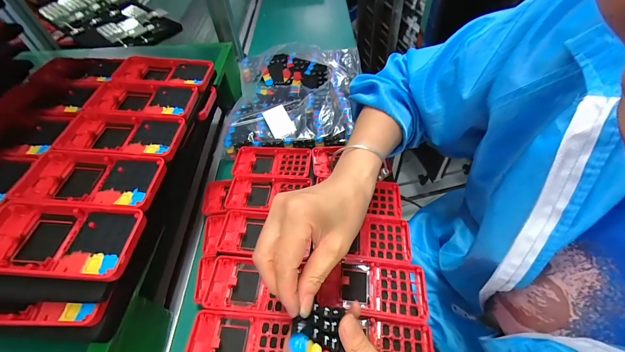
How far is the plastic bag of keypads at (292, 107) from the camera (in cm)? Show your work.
Endpoints: (229, 122), (353, 121)
Real size ≈ 26.4 cm
Size in pixels = √((353 - 229)² + (122 - 121)²) = 124 px
Focal length ≈ 280 px
Depth = focal length · real size / size in pixels = 280 · 26.4 / 124 = 59.6 cm
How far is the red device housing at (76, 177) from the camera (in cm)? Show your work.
Endpoints: (26, 172), (160, 184)
Real size ≈ 13.3 cm
Size in pixels = √((160 - 26)² + (184 - 172)²) = 135 px
Depth = focal length · real size / size in pixels = 280 · 13.3 / 135 = 27.6 cm
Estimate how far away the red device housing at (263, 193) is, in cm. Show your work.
Endpoints: (231, 183), (310, 185)
Real size ≈ 11.7 cm
Size in pixels = √((310 - 231)² + (185 - 183)²) = 79 px
Depth = focal length · real size / size in pixels = 280 · 11.7 / 79 = 41.5 cm
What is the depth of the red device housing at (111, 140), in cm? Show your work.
Endpoints: (66, 126), (182, 139)
Real size ≈ 13.1 cm
Size in pixels = √((182 - 66)² + (139 - 126)²) = 117 px
Depth = focal length · real size / size in pixels = 280 · 13.1 / 117 = 31.4 cm
